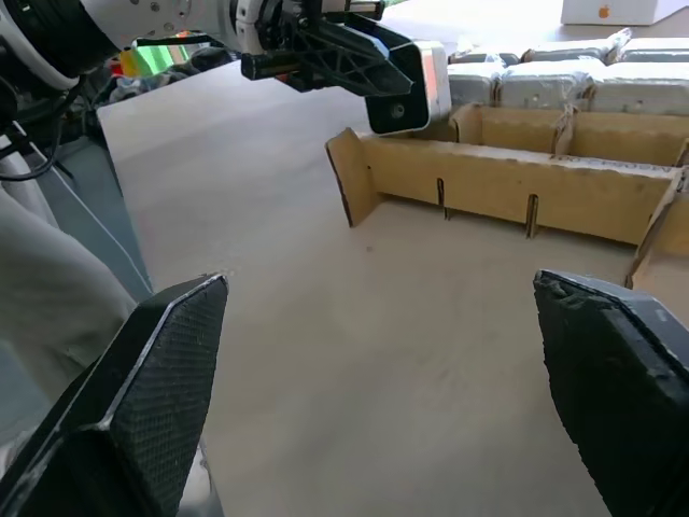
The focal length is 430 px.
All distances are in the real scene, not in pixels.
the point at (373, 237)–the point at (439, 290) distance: 6 cm
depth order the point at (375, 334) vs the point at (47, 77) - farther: the point at (47, 77)
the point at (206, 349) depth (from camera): 9 cm
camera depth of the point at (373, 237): 23 cm
